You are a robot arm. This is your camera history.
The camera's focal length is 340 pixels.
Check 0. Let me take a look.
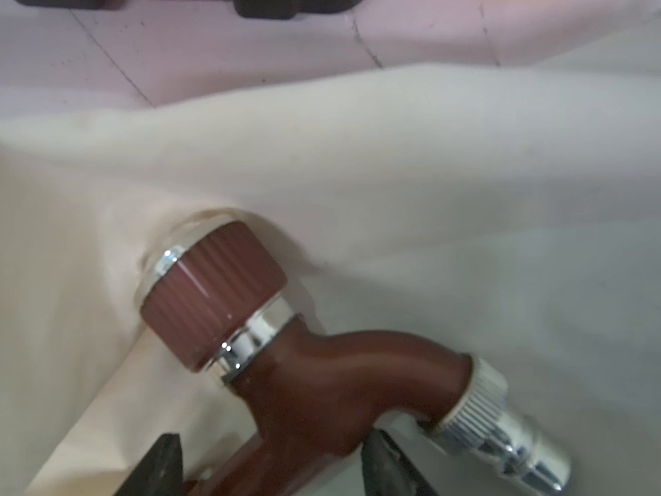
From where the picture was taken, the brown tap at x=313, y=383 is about 3.3 in away.
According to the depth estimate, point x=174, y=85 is 4.6 in from the camera.
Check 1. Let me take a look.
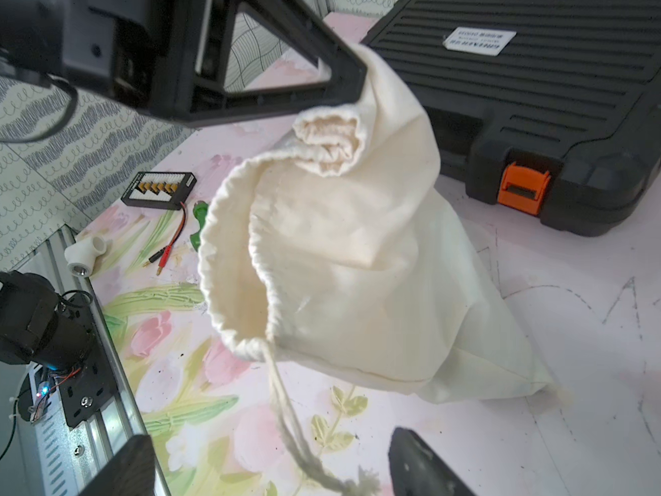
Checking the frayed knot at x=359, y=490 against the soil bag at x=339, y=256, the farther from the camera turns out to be the frayed knot.
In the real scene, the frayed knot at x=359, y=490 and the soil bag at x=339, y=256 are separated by 8.9 in, point to point.
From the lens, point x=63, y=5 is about 3.8 in away.
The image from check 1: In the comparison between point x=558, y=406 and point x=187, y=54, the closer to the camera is point x=187, y=54.
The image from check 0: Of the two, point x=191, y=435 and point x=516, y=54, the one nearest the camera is point x=191, y=435.
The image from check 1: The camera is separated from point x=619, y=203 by 12.8 in.
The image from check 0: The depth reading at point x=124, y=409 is 4.3 in.
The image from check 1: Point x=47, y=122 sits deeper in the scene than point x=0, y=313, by 8.1 in.
